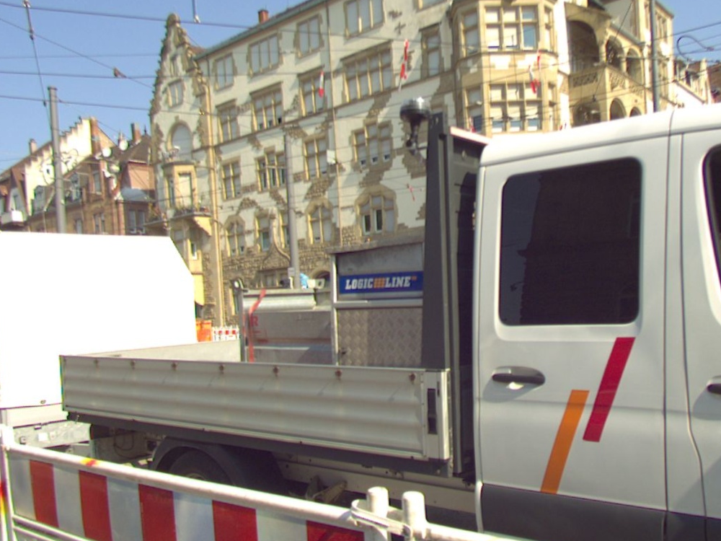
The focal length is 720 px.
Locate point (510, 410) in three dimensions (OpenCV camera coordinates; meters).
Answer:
(0.64, 0.58, 3.04)

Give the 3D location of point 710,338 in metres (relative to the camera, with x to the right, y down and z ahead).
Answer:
(1.25, 0.24, 2.55)

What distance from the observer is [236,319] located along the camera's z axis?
4.83 meters

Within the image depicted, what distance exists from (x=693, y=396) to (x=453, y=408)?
101cm

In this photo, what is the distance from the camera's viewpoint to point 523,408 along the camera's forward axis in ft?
9.80

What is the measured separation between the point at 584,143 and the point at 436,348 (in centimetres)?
104

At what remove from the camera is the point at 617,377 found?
276 cm

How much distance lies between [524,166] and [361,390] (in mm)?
1261

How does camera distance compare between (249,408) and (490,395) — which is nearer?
(490,395)

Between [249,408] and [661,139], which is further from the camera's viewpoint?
[249,408]

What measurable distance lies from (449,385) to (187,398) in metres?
1.87

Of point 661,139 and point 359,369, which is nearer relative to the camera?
point 661,139

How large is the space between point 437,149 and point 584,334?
101 cm

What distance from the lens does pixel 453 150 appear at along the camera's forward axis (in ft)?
10.6

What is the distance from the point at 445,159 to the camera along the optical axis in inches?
127

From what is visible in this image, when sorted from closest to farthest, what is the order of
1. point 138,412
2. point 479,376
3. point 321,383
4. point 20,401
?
point 479,376, point 321,383, point 138,412, point 20,401

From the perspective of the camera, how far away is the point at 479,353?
10.5 feet

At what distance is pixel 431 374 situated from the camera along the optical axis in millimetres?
3204

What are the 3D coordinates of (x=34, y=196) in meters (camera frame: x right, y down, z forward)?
(-29.44, -6.38, 65.85)

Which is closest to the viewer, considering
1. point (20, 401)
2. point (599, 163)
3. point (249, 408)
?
point (599, 163)

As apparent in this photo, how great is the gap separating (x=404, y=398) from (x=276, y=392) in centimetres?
87

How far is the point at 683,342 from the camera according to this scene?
2.61 meters

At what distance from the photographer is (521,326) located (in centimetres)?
303
